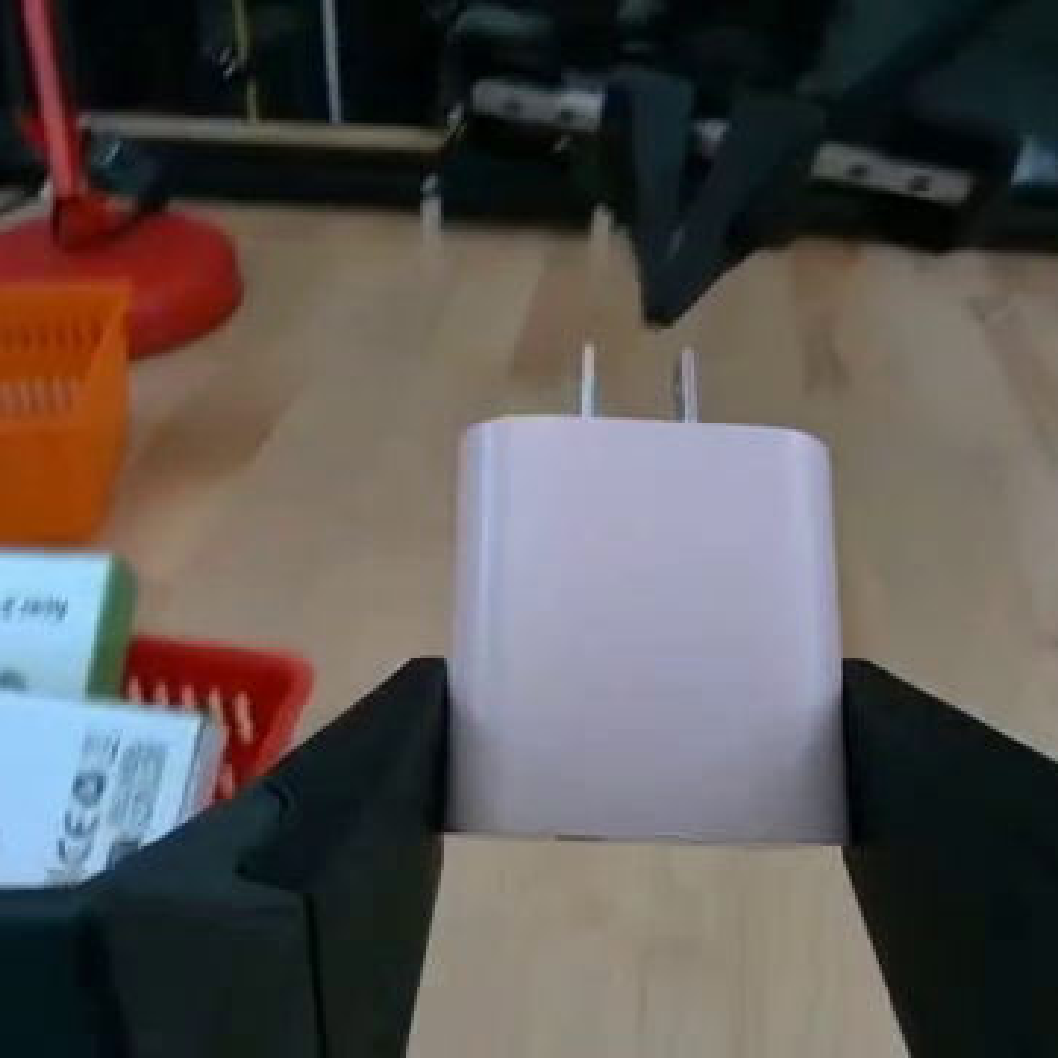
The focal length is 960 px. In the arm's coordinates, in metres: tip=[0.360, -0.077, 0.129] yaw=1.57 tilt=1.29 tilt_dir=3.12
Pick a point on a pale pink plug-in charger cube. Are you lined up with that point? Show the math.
Pale pink plug-in charger cube: pixel (648, 624)
Where the gripper would land if lowered vertically: (610, 705)
Error right in the picture ≈ 0.001 m
Error up in the picture ≈ -0.007 m (measured parallel to the ground, though from here the point appears above the landing spot)
Picture right, in the arm's axes = (cos(yaw), sin(yaw)) = (cos(1.57), sin(1.57)) = (0.001, 1.000)
Picture up, in the arm's axes = (-sin(yaw), cos(yaw)) = (-1.000, 0.001)
Move = error right * picture right + error up * picture up = 0.001 * (0.001, 1.000) + (-0.007) * (-1.000, 0.001) = (0.007, 0.001) m
Target = tip + move = (0.360, -0.077) + (0.007, 0.001) = (0.367, -0.076) m
Length of the move = sqrt(0.007^2 + 0.001^2) = 0.007 m
Lined up (within 0.02 m)? 0.007 < 0.02, so yes
